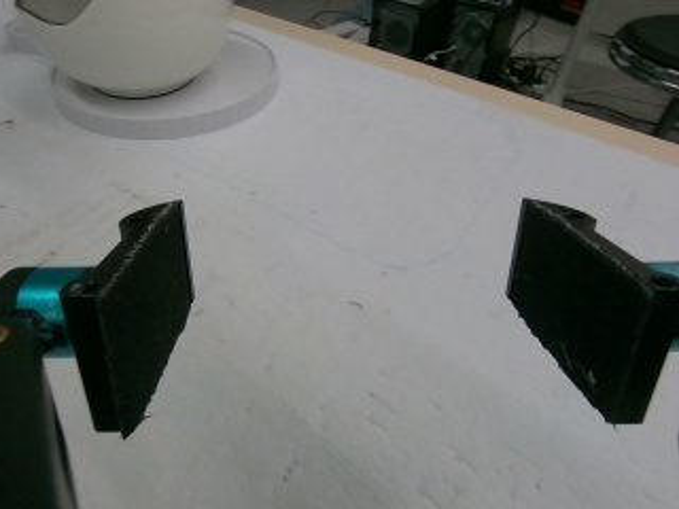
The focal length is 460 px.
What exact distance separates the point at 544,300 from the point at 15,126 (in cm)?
34.1

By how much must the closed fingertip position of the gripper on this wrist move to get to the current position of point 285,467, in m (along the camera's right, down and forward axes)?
(-0.021, 0.068, 0.046)

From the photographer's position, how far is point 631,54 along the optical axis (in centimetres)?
82.0

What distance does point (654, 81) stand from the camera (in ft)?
2.63

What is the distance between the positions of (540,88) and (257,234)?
188.7 centimetres

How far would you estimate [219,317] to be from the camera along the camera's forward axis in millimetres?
201

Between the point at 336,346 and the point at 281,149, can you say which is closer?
the point at 336,346

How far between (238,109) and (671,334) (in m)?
0.29

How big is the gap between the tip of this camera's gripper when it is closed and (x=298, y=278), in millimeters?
110

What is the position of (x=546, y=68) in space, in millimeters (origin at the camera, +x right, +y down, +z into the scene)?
(829, -747, 1893)

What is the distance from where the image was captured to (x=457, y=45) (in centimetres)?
158.1

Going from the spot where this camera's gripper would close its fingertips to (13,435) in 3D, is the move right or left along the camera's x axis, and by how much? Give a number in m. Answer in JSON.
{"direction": "left", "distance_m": 0.039}

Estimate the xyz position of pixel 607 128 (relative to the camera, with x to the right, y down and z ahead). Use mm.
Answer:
(194, -92, 344)

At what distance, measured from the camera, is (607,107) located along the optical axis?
180.7 centimetres

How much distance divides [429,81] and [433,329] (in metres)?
0.25

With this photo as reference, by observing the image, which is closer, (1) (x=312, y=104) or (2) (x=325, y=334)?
(2) (x=325, y=334)

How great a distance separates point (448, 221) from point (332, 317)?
9.3 cm

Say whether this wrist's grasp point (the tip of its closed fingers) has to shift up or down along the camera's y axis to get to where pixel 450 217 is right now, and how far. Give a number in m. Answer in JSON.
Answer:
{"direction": "up", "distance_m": 0.027}

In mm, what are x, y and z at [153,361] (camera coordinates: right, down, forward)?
(-37, 21, 90)

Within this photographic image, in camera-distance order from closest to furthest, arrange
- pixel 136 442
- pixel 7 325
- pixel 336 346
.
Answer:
pixel 7 325, pixel 136 442, pixel 336 346

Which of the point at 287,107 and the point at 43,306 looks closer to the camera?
the point at 43,306

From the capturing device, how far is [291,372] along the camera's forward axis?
0.18 m

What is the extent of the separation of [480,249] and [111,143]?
236 millimetres

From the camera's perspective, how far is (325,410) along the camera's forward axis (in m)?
0.17

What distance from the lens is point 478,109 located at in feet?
1.15

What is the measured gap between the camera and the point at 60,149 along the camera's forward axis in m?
0.28

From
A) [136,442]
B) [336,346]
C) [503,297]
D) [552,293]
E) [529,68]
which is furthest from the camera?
[529,68]
